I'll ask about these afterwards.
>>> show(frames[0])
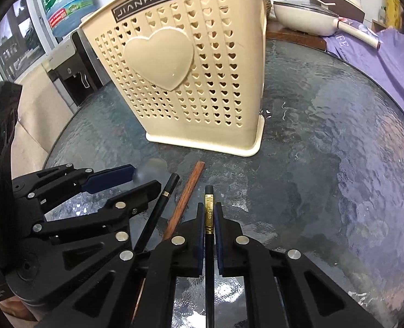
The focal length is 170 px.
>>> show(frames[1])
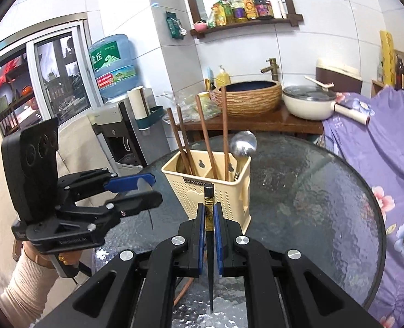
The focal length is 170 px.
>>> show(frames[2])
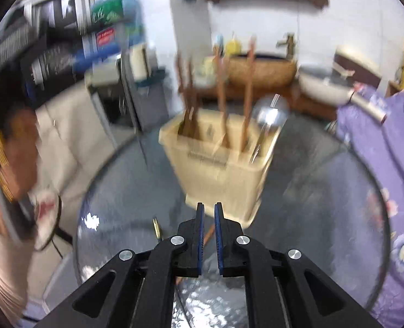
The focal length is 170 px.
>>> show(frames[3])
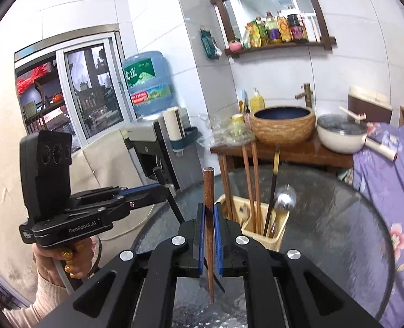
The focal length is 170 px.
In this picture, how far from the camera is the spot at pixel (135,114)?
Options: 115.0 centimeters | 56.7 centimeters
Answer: 115.0 centimeters
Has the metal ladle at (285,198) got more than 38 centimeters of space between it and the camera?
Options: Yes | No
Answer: No
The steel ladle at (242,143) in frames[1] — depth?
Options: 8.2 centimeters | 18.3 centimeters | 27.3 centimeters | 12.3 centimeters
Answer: 27.3 centimeters
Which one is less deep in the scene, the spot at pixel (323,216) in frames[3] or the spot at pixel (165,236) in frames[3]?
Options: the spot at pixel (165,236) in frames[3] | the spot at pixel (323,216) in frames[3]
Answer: the spot at pixel (323,216) in frames[3]
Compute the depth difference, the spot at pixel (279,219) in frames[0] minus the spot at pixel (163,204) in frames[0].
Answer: -2.4 centimeters
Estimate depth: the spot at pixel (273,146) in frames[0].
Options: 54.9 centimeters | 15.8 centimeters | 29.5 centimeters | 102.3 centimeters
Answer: 15.8 centimeters
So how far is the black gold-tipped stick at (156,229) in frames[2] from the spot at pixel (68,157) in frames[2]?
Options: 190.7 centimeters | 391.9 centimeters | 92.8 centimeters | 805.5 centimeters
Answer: 92.8 centimeters
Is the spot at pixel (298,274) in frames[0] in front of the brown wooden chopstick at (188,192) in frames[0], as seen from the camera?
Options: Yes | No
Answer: Yes
